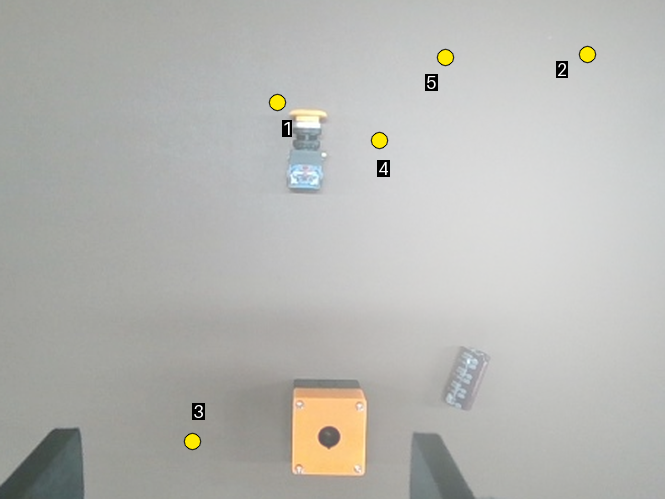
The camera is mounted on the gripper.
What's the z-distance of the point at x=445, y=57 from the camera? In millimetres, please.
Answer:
~594 millimetres
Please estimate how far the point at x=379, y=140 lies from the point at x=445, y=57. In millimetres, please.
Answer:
~110 millimetres
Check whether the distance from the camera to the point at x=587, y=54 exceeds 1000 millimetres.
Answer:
no
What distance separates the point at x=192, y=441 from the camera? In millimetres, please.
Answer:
~611 millimetres
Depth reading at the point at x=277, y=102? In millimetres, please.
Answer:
~587 millimetres
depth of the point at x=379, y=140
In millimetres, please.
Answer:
~597 millimetres
